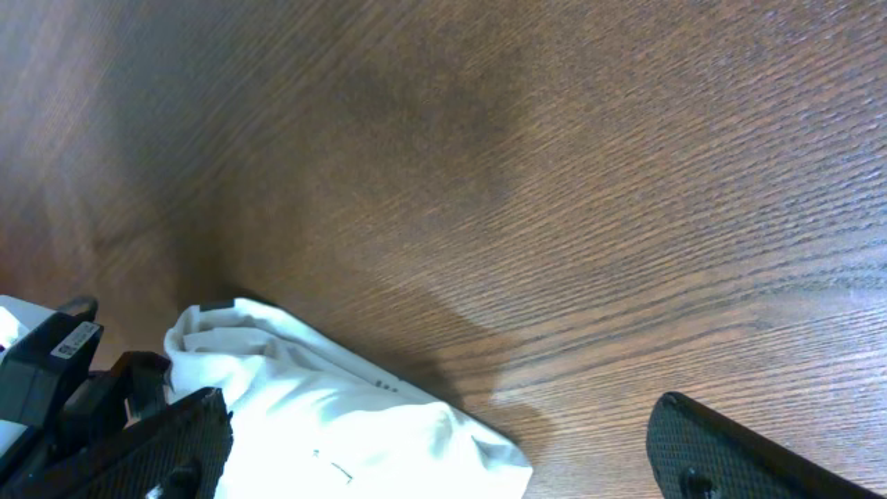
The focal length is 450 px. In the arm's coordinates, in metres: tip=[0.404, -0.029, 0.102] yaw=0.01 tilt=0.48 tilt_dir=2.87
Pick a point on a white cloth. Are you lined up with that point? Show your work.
White cloth: at (340, 437)
Spot straight below the gripper: (558, 261)
Gap right in the image ≈ -0.091 m
Gap up in the image ≈ -0.094 m
Image right, in the arm's axes = (cos(yaw), sin(yaw)) = (cos(0.01), sin(0.01)) = (1.000, 0.010)
Image up, in the arm's axes = (-sin(yaw), cos(yaw)) = (-0.010, 1.000)
Move = gap right × image right + gap up × image up = -0.091 × (1.000, 0.010) + (-0.094) × (-0.010, 1.000) = (-0.090, -0.095) m
Target = tip + move = (0.404, -0.029) + (-0.090, -0.095) = (0.314, -0.124) m
Length of the move = √((-0.090)² + (-0.095)²) = 0.131 m
Lined up (within 0.02 m)? 0.131 ≥ 0.02, so no
